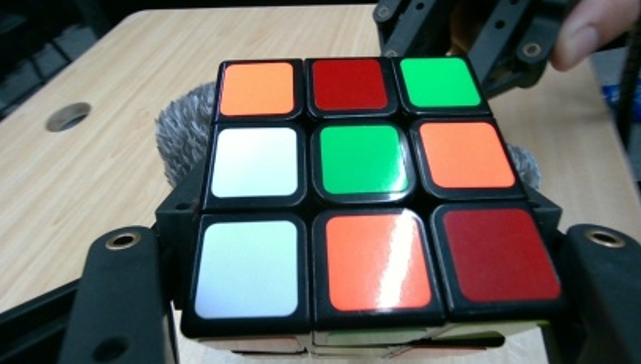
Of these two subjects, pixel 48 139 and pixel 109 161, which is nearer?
pixel 109 161

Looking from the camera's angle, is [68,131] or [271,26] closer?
[68,131]

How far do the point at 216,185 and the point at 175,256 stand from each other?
1.9 cm

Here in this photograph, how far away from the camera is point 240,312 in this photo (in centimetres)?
6.2

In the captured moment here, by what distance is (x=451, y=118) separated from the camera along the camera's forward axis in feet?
0.27

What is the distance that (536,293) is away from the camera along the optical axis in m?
0.06

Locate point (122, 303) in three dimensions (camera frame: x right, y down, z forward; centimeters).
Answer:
(-3.3, 2.0, 5.6)

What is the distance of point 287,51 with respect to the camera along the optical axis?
40.1 centimetres

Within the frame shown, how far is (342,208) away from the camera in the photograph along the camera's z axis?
0.07 metres

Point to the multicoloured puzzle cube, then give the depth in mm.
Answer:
(363, 188), 75 mm

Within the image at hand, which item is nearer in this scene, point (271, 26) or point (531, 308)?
point (531, 308)

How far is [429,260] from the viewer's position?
6.6 centimetres

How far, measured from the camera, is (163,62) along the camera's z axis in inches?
16.81

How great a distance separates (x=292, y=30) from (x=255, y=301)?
42.9 centimetres

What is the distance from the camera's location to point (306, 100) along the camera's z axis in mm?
88

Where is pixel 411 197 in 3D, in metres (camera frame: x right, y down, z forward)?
(0.020, 0.003, 0.075)

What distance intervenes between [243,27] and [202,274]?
1.503ft

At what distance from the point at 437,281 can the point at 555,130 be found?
0.884ft
